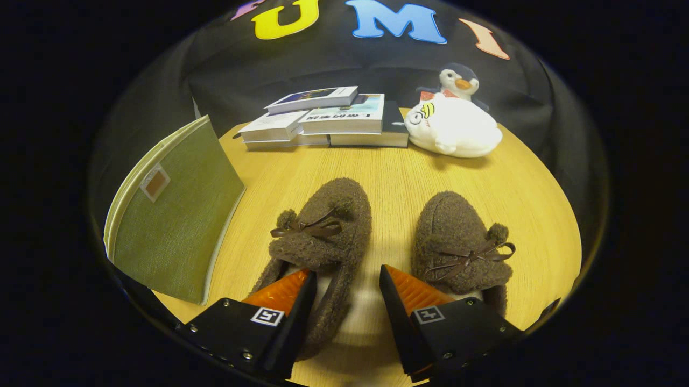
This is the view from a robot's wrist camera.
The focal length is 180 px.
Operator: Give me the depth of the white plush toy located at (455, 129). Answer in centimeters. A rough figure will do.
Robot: Roughly 24 centimetres
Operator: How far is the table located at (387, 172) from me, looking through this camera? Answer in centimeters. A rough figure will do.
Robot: Roughly 28 centimetres
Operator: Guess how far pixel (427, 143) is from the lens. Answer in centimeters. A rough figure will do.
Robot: Roughly 28 centimetres
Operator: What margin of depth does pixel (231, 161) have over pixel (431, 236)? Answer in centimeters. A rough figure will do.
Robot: Roughly 25 centimetres
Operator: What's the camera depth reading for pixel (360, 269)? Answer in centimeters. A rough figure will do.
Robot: Roughly 18 centimetres
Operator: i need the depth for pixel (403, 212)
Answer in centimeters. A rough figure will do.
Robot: Roughly 23 centimetres
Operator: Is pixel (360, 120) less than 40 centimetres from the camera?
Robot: Yes
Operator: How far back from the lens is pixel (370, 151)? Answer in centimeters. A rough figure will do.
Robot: Roughly 33 centimetres
